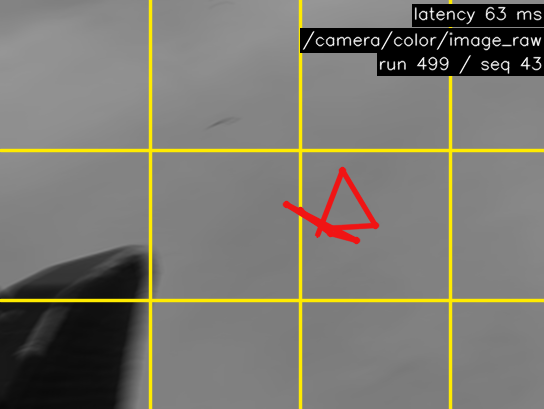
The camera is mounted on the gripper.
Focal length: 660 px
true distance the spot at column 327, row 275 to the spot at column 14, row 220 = 11cm
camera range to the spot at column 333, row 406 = 15cm
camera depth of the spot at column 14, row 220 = 22cm
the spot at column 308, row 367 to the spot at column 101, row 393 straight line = 9cm
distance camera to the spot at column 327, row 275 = 18cm
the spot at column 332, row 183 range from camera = 20cm
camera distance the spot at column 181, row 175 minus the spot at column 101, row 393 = 14cm
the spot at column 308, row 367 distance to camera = 16cm
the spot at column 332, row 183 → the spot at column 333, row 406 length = 7cm
